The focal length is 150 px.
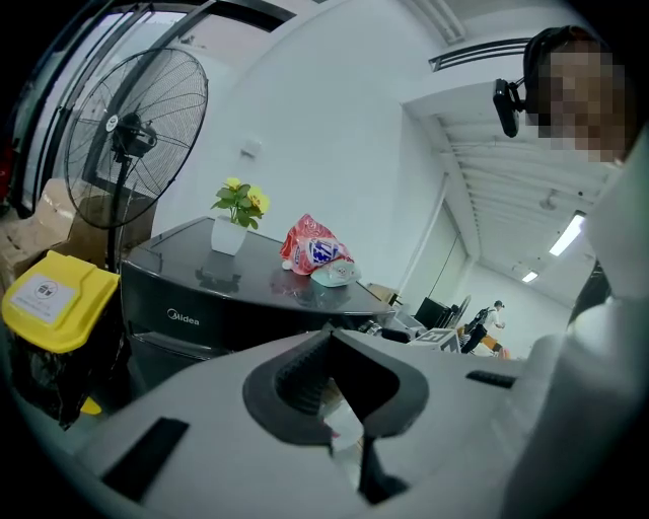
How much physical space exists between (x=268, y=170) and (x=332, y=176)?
16.39 inches

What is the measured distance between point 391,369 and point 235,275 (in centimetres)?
25.5

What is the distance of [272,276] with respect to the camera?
29.9cm

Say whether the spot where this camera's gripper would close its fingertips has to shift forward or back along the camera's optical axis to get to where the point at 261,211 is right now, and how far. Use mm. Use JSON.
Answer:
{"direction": "forward", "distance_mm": 175}

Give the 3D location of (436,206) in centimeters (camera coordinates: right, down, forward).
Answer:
(141.2, -65.4, 168.0)

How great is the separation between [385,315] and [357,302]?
0.099 meters

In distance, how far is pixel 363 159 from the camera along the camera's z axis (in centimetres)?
101.2

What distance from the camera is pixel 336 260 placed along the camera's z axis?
15.26 inches

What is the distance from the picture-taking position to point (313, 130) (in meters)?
0.792

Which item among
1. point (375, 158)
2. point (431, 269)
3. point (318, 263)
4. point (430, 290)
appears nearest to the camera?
point (318, 263)

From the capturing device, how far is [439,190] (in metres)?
1.653

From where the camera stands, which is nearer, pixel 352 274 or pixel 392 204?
pixel 352 274

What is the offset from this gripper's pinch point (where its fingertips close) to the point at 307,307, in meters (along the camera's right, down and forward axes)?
(-0.040, 0.031, 0.135)

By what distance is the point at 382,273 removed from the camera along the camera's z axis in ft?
5.132

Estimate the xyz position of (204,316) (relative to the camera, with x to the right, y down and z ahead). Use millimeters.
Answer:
(-164, 80, 164)

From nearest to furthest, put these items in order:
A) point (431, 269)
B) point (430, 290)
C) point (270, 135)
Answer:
point (270, 135)
point (431, 269)
point (430, 290)

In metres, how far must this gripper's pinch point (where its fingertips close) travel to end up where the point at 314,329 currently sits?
0.167

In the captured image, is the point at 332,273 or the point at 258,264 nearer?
the point at 258,264

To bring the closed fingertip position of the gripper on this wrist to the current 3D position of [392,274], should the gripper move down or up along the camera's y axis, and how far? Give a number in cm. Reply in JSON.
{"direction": "down", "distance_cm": 14.7}

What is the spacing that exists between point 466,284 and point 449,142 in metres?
4.102

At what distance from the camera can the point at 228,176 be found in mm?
692

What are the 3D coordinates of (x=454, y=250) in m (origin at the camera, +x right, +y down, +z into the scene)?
(2.895, -0.134, 2.884)

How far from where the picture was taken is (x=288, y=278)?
0.330m

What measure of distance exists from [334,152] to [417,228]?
1.301m

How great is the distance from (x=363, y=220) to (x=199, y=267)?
1.166 m

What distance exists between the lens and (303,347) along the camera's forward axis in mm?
82

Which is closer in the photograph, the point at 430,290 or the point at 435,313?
the point at 435,313
